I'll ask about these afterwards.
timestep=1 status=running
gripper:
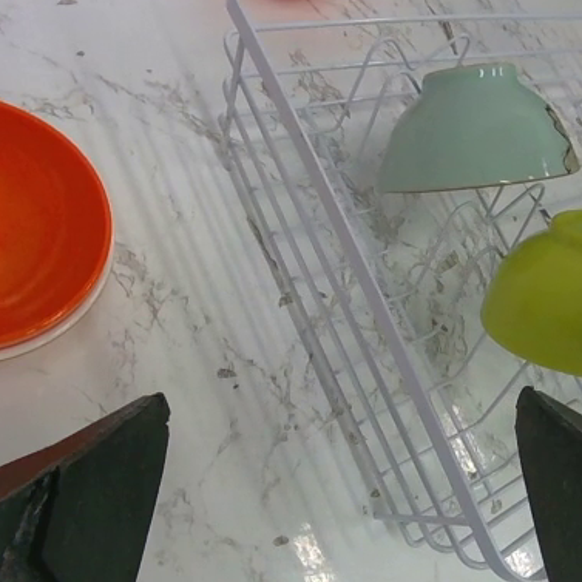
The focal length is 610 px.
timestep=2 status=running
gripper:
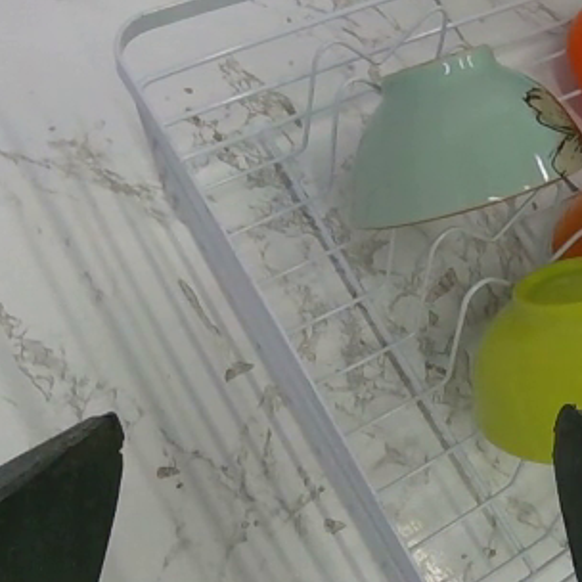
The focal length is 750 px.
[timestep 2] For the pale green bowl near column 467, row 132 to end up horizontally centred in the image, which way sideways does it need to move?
left
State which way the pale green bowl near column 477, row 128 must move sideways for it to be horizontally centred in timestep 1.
left
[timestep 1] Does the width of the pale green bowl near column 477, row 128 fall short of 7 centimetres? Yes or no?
no
